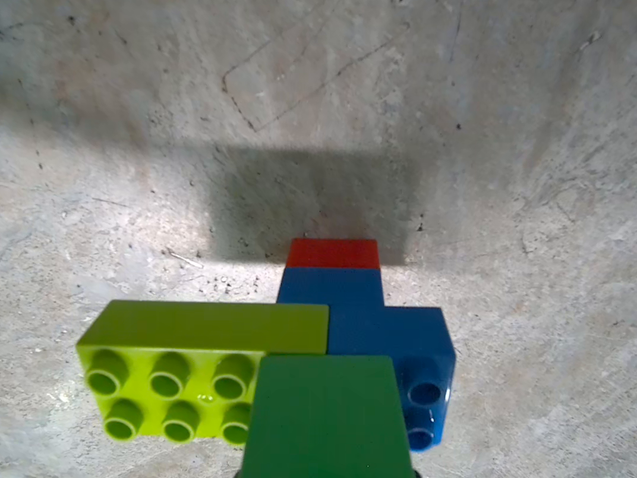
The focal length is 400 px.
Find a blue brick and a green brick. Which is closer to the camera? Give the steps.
Blue brick: at (318, 286), depth ~ 12.3 cm
Green brick: at (172, 358), depth ~ 10.1 cm
Comparison: 10.1 < 12.3
Closer: green brick
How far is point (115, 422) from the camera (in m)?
0.111
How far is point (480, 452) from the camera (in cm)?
20.0
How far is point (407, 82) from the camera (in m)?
0.124
